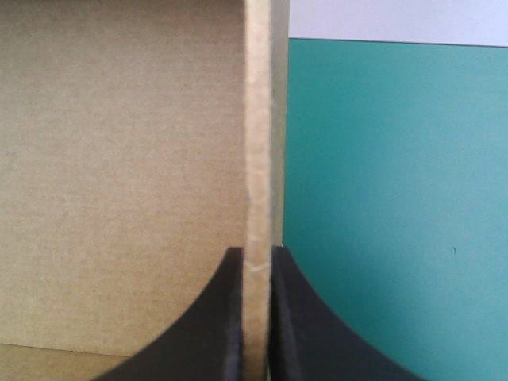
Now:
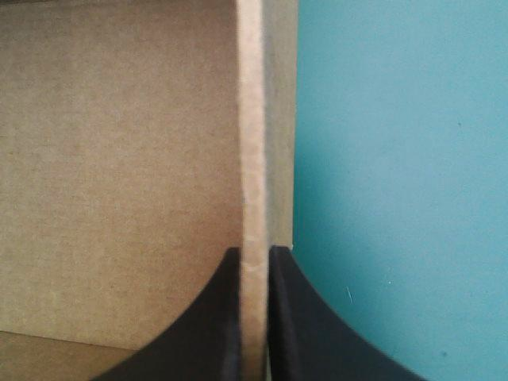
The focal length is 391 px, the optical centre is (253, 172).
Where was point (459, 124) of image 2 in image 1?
[445, 242]
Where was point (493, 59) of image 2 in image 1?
[480, 187]
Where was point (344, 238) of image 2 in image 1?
hidden
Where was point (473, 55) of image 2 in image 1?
[462, 182]
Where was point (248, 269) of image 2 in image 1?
moved
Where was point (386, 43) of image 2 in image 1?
[386, 165]
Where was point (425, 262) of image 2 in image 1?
hidden
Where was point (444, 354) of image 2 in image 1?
out of view
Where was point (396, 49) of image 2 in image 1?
[394, 171]
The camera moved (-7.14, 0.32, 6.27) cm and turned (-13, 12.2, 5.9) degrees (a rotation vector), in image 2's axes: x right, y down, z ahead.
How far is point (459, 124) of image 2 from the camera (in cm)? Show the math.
Match in image 1: (445, 242)
Lens distortion: small
Without the rotation = (445, 242) rotated by (13, -12.2, -5.9) degrees = (350, 136)
Disparity in x = 350 - 459 = -109 px
Pixels from centre = 350 - 253 = 97 px
Depth = (focal length * move right - pixels from centre * move ahead) / disparity = (391 * (-7.14) - 97 * 6.27) / (-109) = (-2791.74 - 608.19) / (-109) = -3399.93 / (-109) = 31.2 cm
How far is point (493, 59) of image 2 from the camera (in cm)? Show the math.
Match in image 1: (480, 187)
Lens distortion: small
Without the rotation = (480, 187) rotated by (13, -12.2, -5.9) degrees = (379, 82)
Disparity in x = 379 - 493 = -114 px
Pixels from centre = 379 - 253 = 126 px
Depth = (focal length * move right - pixels from centre * move ahead) / disparity = (391 * (-7.14) - 126 * 6.27) / (-114) = (-2791.74 - 790.02) / (-114) = -3581.76 / (-114) = 31.4 cm
